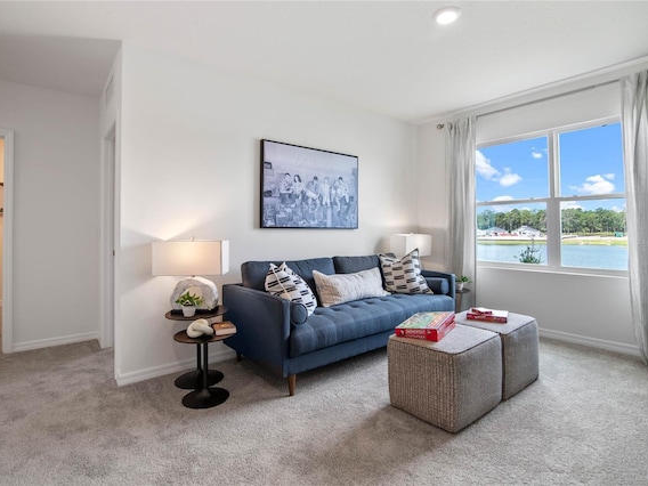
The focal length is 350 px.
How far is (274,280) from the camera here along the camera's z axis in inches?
107

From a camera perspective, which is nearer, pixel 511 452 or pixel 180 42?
pixel 511 452

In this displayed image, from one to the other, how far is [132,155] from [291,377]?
2002 millimetres

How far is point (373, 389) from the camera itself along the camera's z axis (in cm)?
244

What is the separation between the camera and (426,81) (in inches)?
134

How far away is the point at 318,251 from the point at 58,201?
266 cm

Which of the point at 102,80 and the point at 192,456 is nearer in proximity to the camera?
the point at 192,456

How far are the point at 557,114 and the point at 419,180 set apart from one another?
167 centimetres

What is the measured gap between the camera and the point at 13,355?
3074 mm

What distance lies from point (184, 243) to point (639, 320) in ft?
12.1

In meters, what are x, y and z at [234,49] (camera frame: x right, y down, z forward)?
(-0.71, -1.53, 2.74)

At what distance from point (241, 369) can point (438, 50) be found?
301cm

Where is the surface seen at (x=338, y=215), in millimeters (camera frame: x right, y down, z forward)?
(156, -314, 3895)

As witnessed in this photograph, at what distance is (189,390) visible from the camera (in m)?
2.41

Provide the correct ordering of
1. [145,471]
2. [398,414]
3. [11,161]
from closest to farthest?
[145,471]
[398,414]
[11,161]

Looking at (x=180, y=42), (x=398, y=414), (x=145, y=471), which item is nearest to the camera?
(x=145, y=471)

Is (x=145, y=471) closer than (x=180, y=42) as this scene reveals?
Yes

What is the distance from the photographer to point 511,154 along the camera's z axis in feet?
13.3

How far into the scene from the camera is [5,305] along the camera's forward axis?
314cm

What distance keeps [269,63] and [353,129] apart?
139 centimetres

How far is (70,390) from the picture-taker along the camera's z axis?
94.0 inches

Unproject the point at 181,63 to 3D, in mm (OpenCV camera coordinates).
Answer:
(-1172, -1480, 2839)

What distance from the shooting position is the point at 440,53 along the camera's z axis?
2840 millimetres
